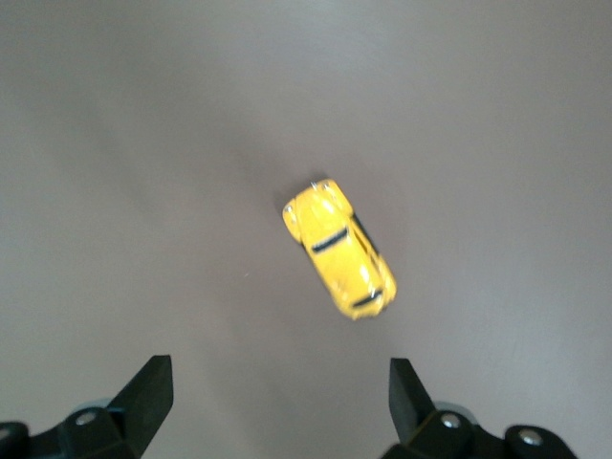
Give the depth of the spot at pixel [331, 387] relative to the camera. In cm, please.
30.4 cm
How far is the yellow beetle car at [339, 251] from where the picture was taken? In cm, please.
25.1 cm
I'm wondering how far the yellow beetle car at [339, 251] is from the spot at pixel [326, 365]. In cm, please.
10.8 cm
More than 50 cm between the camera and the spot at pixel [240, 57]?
no
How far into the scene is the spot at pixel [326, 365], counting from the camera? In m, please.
0.301 m
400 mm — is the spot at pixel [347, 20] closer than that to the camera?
yes
